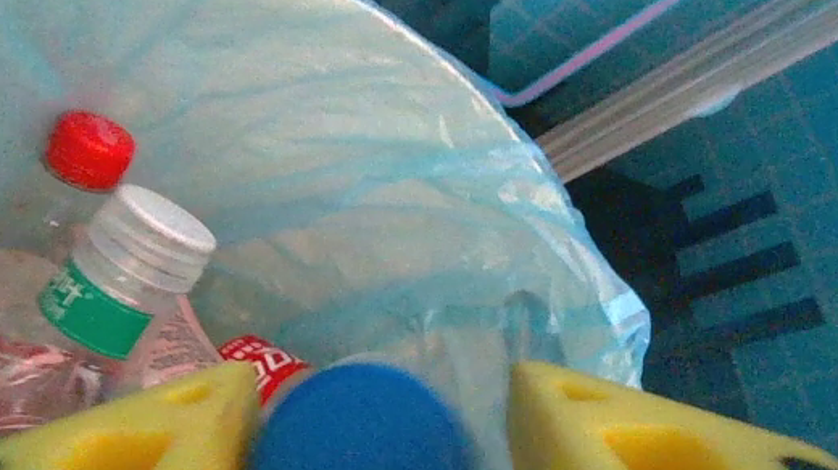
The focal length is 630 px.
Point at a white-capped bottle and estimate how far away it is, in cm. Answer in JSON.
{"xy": [141, 237], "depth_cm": 20.1}
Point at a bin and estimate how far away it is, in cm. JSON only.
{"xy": [389, 139], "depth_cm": 28.1}
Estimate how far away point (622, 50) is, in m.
0.54
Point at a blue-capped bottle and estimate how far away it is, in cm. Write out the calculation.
Pixel: (358, 459)
Edges: (252, 450), (472, 450)
Size in pixels = 472 - 252 = 220 px
Real size ~ 2.8 cm
Depth = focal length * real size / size in pixels = 630 * 2.8 / 220 = 8.0 cm
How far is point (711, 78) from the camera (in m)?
0.52
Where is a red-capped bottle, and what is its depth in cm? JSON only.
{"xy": [91, 150], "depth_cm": 23.2}
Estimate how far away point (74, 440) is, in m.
0.07
